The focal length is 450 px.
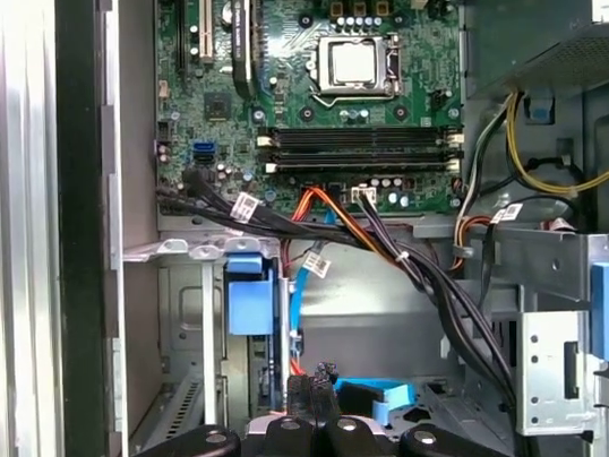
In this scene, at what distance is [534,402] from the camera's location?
0.740ft

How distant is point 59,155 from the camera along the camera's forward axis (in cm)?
19.4

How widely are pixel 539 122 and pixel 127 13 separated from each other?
1.090 feet

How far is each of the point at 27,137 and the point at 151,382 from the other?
22.7 cm

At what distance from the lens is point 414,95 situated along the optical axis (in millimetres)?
364

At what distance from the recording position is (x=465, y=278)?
1.203 feet

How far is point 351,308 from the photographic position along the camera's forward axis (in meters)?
0.384

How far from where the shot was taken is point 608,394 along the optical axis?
0.226m

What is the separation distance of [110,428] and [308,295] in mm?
201

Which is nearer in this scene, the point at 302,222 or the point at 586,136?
the point at 302,222

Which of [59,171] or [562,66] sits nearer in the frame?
[59,171]

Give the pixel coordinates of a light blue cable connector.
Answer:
[394,396]

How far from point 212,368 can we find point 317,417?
9.9cm

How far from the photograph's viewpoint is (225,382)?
225mm

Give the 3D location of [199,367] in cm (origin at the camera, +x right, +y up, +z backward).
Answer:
(-8.7, -11.6, -37.2)

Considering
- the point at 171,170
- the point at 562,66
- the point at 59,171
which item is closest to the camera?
the point at 59,171

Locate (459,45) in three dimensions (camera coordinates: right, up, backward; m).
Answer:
(0.126, 0.150, -0.366)

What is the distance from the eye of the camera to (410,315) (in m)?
0.387
